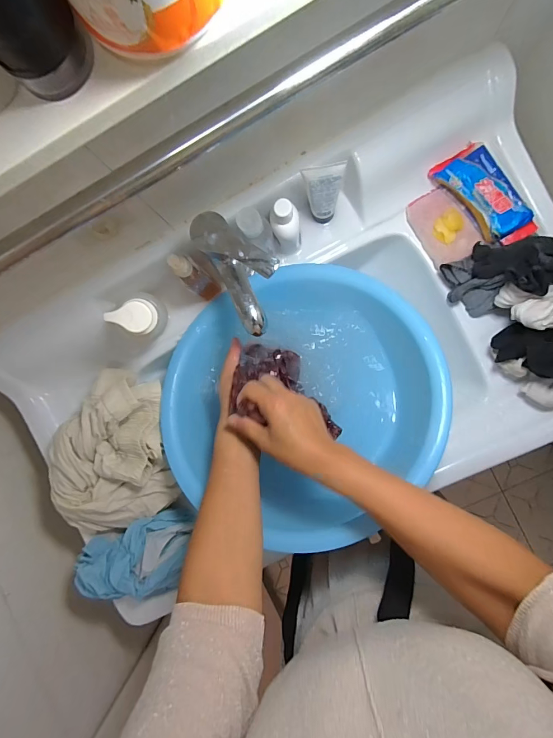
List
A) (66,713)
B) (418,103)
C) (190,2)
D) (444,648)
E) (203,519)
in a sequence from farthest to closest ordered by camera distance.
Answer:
(66,713)
(418,103)
(203,519)
(444,648)
(190,2)

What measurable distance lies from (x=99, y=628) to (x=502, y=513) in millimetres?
1288

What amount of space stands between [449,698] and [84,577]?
470 millimetres

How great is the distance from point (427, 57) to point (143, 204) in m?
0.37

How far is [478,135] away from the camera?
1.553ft

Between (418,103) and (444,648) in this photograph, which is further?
(418,103)

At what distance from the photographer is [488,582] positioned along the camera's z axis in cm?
28.9

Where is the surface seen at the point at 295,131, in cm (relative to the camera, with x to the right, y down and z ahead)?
(2.4, -29.1, 44.2)

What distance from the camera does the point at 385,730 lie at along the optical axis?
20.9 cm

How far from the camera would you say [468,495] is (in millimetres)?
1284

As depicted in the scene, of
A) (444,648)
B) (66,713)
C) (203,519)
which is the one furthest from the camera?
(66,713)

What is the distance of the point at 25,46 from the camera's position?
0.14 m

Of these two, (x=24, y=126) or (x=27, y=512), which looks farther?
(x=27, y=512)

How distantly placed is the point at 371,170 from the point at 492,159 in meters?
0.15

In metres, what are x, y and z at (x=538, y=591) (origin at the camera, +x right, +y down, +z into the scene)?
(0.194, 0.165, 0.266)

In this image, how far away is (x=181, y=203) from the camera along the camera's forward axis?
45.7 centimetres

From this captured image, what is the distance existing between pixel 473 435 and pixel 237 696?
16.69 inches

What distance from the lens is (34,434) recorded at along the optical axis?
56.2 centimetres

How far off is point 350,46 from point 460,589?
0.41 metres

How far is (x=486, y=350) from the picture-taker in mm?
518

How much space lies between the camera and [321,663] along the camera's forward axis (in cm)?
26.0

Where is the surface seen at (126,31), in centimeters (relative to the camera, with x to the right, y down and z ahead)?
(-5.8, -13.2, 14.0)
